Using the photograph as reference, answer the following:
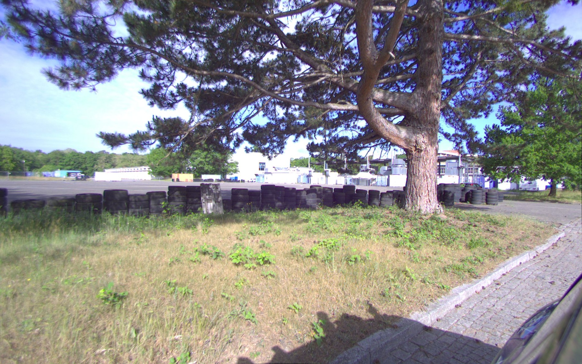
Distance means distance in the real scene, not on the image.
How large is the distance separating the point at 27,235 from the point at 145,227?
212cm

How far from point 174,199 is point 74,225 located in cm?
342

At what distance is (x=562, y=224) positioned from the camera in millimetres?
10497

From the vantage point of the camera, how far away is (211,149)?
10824 millimetres

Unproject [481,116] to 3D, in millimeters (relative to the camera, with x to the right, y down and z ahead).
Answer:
(9709, -2964, 15015)

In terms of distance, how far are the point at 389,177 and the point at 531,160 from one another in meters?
51.5

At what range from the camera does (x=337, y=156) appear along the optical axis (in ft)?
56.9

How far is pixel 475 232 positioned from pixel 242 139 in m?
7.94

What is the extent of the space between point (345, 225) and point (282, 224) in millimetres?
1593

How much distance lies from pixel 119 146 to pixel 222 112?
2.66 meters

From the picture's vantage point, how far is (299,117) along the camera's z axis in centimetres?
1197

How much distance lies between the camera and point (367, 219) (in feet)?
29.2

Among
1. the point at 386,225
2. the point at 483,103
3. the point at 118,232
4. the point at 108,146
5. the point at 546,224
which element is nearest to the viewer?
the point at 118,232

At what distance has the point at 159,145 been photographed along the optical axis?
26.8 ft

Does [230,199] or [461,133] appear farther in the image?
[461,133]

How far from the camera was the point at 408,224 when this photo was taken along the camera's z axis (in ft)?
27.3

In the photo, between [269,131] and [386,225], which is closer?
[386,225]

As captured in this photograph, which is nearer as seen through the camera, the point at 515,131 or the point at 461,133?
the point at 461,133

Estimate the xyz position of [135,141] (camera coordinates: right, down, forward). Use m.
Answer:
(-3.76, -0.88, 7.46)

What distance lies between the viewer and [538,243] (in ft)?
23.1

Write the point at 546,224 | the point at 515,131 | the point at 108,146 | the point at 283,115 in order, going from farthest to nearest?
the point at 515,131
the point at 283,115
the point at 546,224
the point at 108,146

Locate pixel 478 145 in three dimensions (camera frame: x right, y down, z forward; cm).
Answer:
(891, -146, 1398)

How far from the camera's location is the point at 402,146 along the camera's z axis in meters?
9.49
